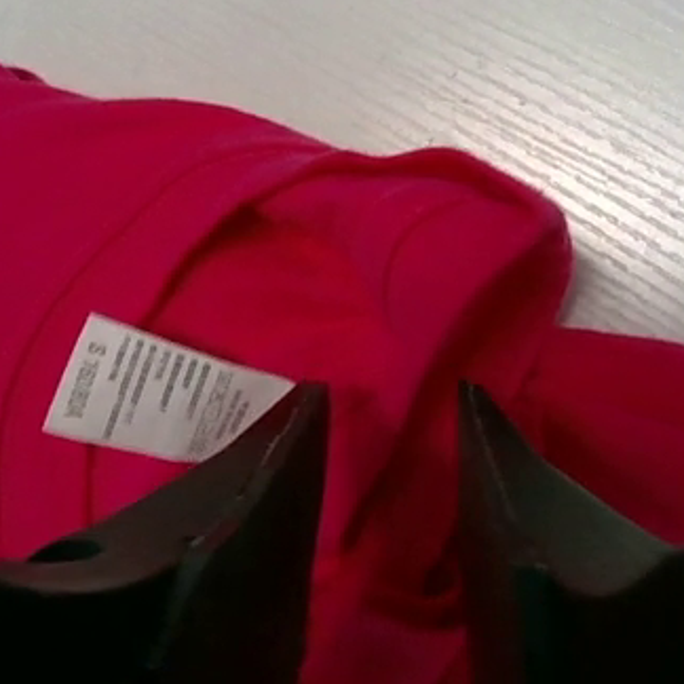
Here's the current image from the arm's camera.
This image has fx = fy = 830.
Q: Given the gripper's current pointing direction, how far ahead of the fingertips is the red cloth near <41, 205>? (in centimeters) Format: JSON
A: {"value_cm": 5.6}
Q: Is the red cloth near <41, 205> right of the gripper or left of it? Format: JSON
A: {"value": "left"}
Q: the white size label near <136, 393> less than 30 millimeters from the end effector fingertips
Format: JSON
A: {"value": false}
